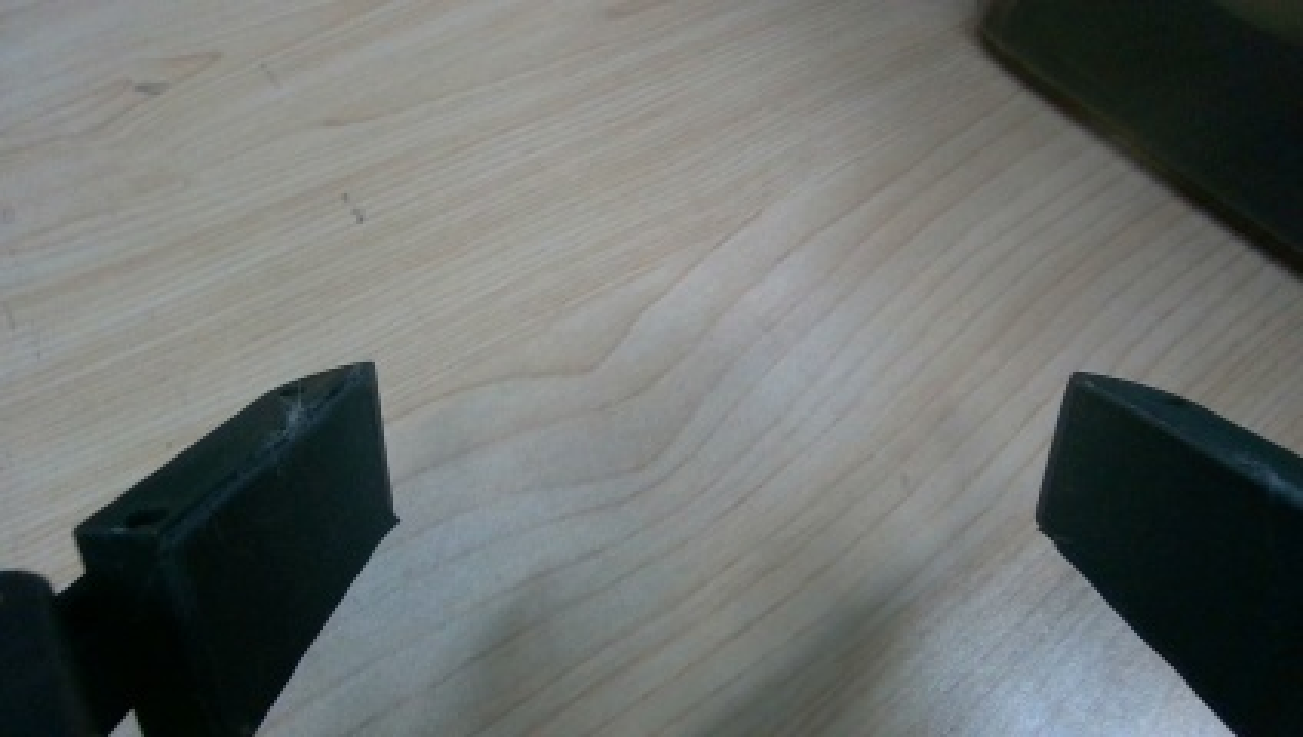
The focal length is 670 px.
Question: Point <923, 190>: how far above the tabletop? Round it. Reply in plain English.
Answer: It's 0 cm up.

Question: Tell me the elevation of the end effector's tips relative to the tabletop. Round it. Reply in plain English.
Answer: The tips are 2 cm up.

